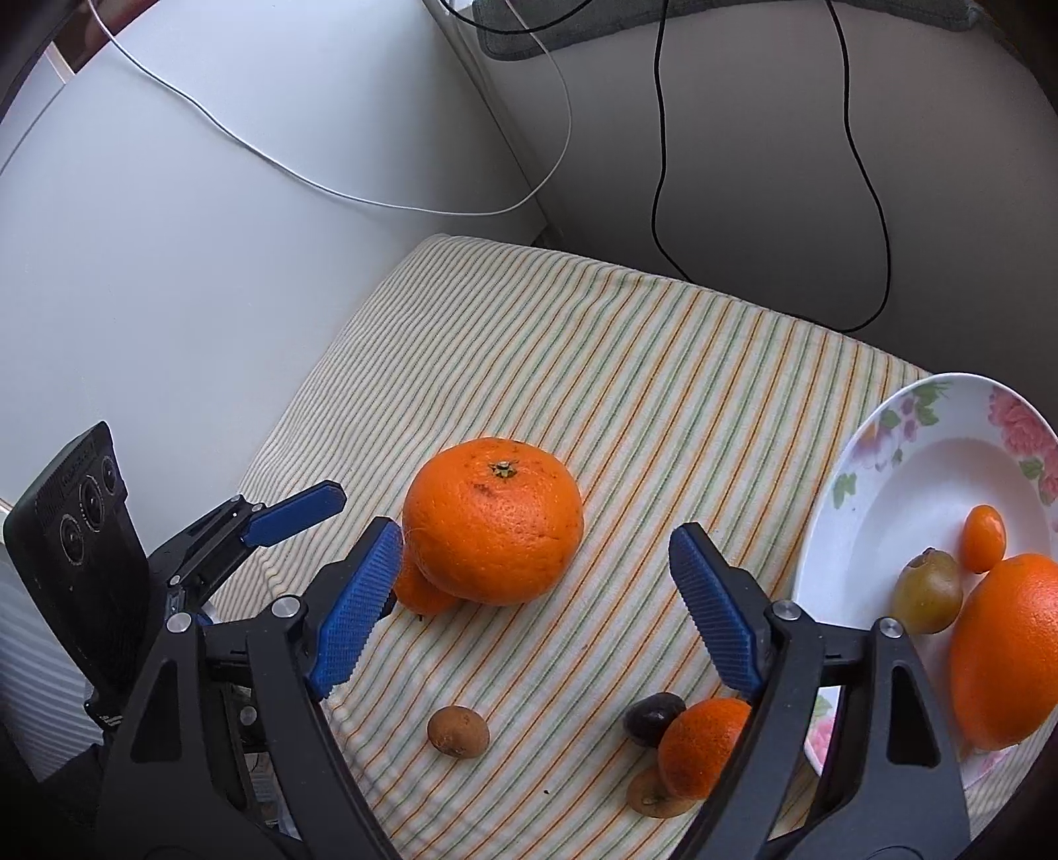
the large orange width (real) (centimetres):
6.7
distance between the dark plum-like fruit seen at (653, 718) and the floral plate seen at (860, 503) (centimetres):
10.7
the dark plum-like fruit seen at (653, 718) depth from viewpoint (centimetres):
11.0
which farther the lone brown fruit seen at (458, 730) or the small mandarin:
small mandarin
